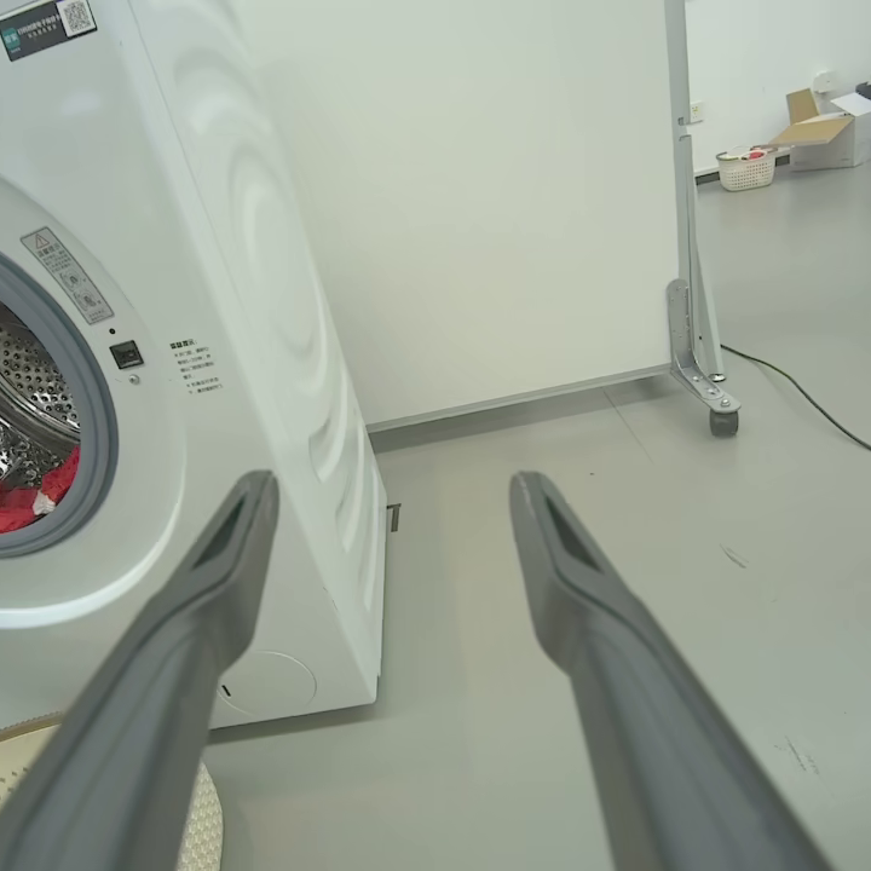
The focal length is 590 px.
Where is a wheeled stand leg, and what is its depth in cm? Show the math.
Location: (724, 403)
Edge pixels: (667, 300), (726, 435)
Size in pixels = sqrt((726 - 667)**2 + (435 - 300)**2) = 147 px
Actual size ~ 24.4 cm
Distance from the camera = focal length * actual size / size in pixels = 590 * 24.4 / 147 = 97.9 cm
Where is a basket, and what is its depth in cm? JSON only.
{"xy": [744, 171], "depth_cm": 239.2}
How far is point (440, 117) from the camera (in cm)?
85.5
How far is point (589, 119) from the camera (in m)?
0.84
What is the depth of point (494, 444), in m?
1.11
